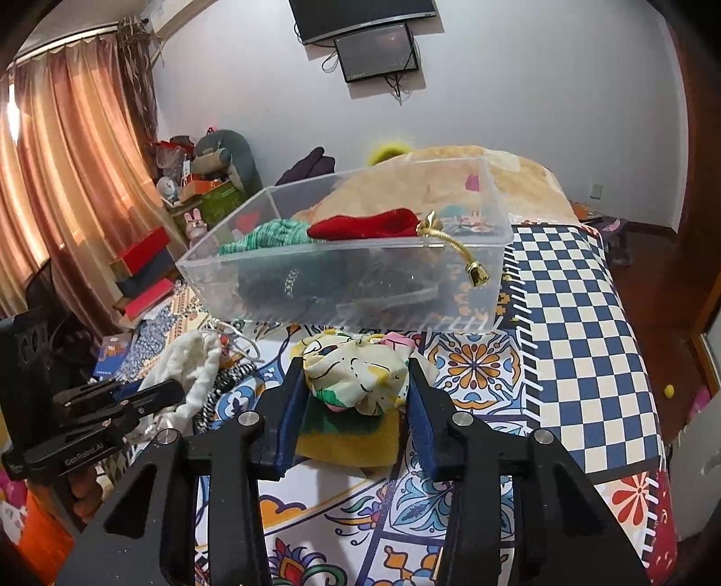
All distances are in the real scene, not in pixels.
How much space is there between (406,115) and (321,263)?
1501 millimetres

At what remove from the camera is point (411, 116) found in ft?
4.13

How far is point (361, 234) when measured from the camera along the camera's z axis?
0.16 m

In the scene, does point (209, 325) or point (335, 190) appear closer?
point (209, 325)

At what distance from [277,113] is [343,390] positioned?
181.8cm

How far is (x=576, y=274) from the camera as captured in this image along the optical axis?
0.18 meters

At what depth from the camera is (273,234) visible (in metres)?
0.21

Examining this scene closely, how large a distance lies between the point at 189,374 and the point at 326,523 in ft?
0.47

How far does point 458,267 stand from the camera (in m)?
0.14

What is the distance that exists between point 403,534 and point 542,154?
1741 millimetres

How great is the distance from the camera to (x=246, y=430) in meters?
0.07

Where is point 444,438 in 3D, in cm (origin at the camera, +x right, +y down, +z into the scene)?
(2.7, 4.0, 7.0)

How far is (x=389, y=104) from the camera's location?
1240mm

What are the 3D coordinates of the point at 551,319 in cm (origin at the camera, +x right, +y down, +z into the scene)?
(14.0, 1.4, 15.9)

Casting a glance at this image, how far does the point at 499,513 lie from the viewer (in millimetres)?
41

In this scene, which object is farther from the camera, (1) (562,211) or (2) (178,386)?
(1) (562,211)

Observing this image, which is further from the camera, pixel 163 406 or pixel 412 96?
pixel 412 96

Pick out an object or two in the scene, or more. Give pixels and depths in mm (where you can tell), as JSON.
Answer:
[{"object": "yellow-green sponge", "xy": [346, 437], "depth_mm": 112}, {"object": "beige blanket", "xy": [518, 180], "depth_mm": 612}, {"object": "red cloth", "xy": [365, 225], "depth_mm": 161}, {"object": "clear plastic bin", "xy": [490, 266]}, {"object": "floral scrunchie", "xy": [355, 369], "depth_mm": 106}]
